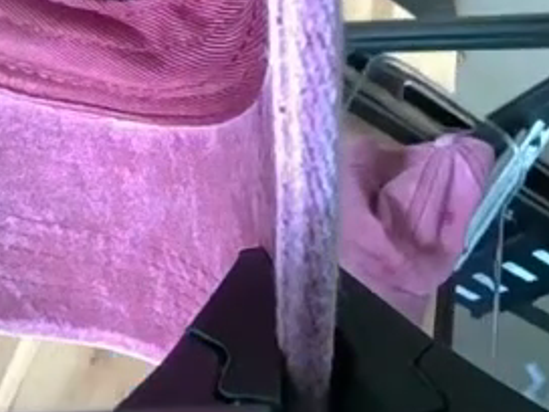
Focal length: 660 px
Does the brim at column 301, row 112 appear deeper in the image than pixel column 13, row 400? no
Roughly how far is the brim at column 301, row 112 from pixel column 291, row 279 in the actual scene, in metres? Between the brim at column 301, row 112 and pixel column 291, row 279, the distance is 0.02 m.
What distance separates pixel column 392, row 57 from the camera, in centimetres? From where the picture was taken, pixel column 392, row 57 is about 68 cm away.
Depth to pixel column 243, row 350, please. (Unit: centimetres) Pixel column 243, row 350 is at a depth of 7 cm.
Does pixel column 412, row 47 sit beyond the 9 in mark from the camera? yes
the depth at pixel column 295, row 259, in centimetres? The distance from the camera to pixel column 295, row 259 is 8 cm.
